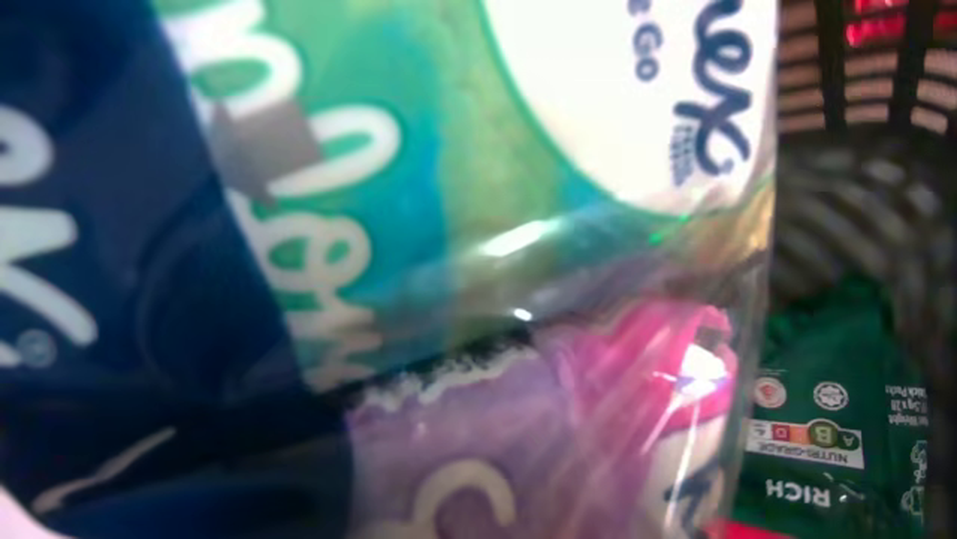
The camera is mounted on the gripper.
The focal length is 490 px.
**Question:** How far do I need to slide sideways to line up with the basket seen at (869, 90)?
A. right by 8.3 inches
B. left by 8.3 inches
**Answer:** A. right by 8.3 inches

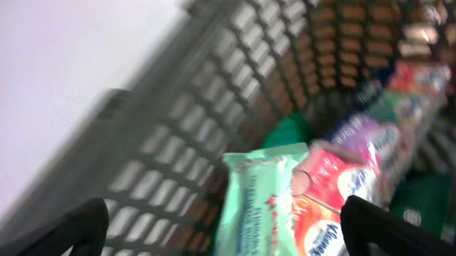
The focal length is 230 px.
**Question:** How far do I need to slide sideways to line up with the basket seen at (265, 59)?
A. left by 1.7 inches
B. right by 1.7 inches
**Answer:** B. right by 1.7 inches

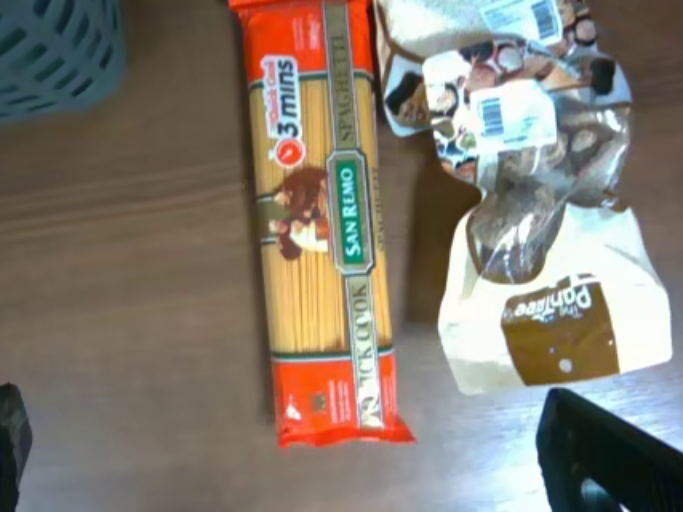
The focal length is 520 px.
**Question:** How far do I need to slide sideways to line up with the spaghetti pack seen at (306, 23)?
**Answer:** right by 0.5 inches

